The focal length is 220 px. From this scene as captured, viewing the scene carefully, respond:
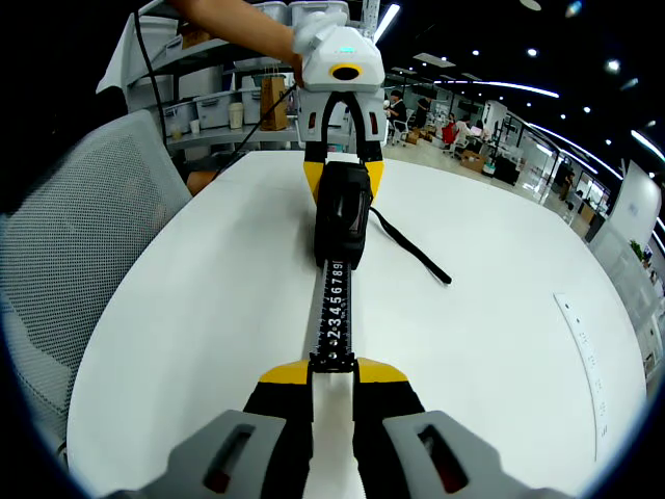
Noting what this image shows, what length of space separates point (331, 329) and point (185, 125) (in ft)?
5.181

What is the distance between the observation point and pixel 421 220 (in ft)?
1.016

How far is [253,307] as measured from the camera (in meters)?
0.173

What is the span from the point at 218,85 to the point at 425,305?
263.5 cm

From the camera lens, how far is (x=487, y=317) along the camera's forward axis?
18.4cm

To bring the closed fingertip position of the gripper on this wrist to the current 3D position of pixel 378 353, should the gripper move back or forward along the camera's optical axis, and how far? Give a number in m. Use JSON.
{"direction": "forward", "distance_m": 0.028}

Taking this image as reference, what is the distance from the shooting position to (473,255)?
26.1 centimetres

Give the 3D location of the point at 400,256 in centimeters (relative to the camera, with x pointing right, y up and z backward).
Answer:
(7.2, 0.0, -24.3)

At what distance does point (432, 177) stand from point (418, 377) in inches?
19.03

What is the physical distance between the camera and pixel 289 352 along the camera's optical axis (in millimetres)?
147

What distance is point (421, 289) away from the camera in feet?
0.680

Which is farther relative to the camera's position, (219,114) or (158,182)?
(219,114)

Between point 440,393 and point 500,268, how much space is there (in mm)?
210

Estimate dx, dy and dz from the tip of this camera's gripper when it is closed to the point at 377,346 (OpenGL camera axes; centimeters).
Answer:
(2.7, -0.8, -3.2)

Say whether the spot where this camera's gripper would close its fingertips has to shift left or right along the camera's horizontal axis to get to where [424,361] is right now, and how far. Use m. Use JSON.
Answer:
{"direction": "right", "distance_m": 0.064}

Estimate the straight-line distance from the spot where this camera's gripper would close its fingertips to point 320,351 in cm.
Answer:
1.6

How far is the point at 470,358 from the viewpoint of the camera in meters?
0.150

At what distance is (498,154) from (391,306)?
5620 mm

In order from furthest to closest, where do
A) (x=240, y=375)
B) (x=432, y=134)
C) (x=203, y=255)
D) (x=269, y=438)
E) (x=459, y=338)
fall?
(x=432, y=134)
(x=203, y=255)
(x=459, y=338)
(x=240, y=375)
(x=269, y=438)

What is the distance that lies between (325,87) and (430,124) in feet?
19.974

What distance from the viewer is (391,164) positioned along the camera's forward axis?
1.653ft

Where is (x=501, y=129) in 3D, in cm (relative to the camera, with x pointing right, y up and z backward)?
(414.4, 320.8, -368.3)

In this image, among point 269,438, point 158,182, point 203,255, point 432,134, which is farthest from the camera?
point 432,134

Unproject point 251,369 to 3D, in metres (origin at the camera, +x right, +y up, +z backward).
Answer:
(-0.061, -0.080, -0.133)

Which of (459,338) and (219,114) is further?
(219,114)

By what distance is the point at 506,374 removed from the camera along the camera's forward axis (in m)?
0.134

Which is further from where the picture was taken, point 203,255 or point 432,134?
point 432,134
